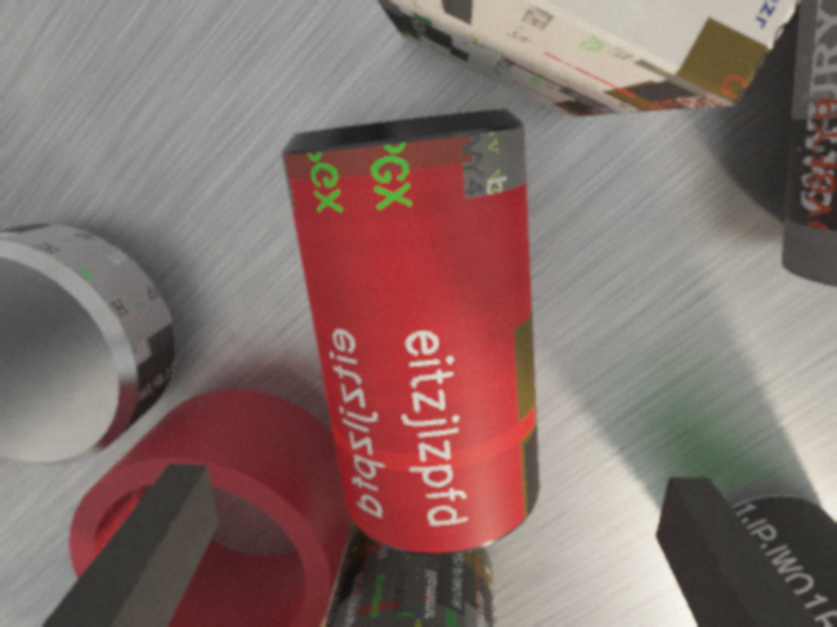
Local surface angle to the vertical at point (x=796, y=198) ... 8°
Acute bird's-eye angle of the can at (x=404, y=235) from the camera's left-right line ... 84°
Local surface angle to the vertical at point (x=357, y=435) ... 54°
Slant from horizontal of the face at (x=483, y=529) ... 25°
